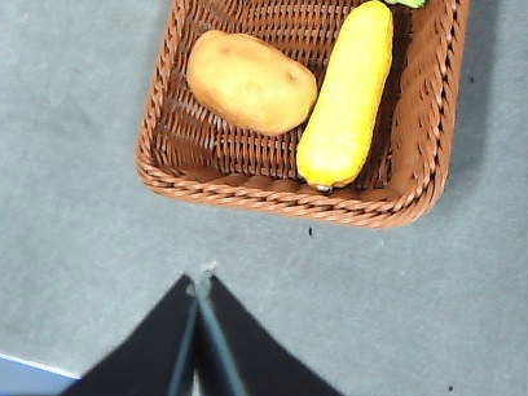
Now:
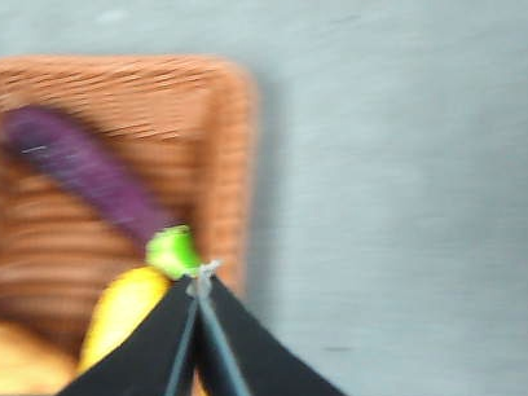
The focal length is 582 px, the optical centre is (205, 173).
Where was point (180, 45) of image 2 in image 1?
out of view
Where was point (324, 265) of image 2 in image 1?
out of view
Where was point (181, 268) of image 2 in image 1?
out of view
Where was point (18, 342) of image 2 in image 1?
[270, 47]
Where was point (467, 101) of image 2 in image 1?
out of view
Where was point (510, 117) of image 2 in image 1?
out of view
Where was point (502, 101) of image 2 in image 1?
out of view
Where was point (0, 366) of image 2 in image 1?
[258, 60]
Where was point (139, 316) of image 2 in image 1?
[369, 33]
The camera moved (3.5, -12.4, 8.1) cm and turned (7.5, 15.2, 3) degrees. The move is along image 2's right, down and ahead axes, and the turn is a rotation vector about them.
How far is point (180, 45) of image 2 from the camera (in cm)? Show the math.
Same point in image 1: out of view, so can't triangulate
Depth by eye ~ 45.9 cm
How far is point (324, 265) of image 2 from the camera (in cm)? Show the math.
Same point in image 1: out of view, so can't triangulate
Depth by eye ~ 37.5 cm
